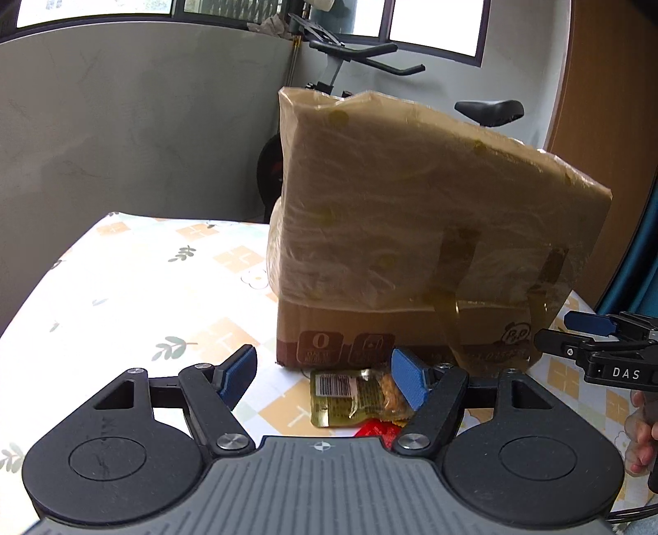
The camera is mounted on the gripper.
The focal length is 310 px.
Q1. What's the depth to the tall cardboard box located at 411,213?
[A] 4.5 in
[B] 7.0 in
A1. [B] 7.0 in

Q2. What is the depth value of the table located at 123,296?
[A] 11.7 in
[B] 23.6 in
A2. [A] 11.7 in

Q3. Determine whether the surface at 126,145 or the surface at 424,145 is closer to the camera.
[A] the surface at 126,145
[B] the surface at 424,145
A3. [B] the surface at 424,145

